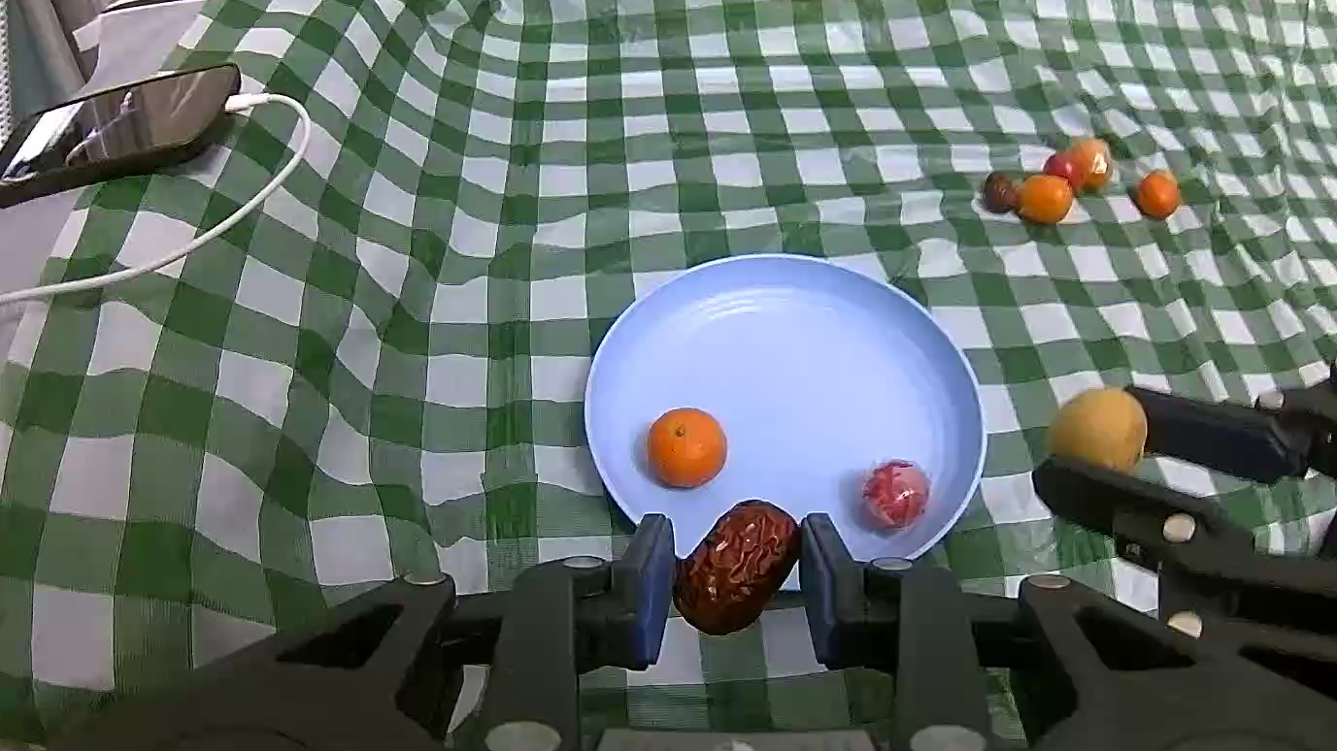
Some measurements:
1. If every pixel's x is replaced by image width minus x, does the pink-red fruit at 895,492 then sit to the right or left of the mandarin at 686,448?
left
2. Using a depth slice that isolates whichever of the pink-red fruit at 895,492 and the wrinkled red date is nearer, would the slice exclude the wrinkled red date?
no
